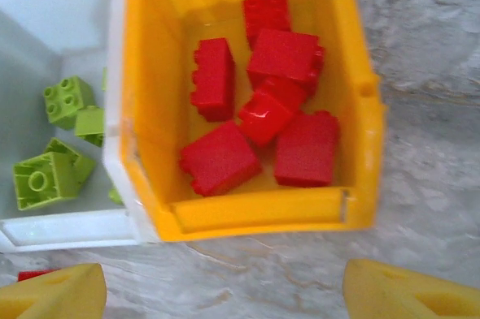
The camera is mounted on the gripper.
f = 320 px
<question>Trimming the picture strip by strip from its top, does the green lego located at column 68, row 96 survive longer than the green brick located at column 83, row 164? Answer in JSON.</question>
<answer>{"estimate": "no"}</answer>
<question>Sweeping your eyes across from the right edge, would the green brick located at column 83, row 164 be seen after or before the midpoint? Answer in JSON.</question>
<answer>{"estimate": "after"}</answer>
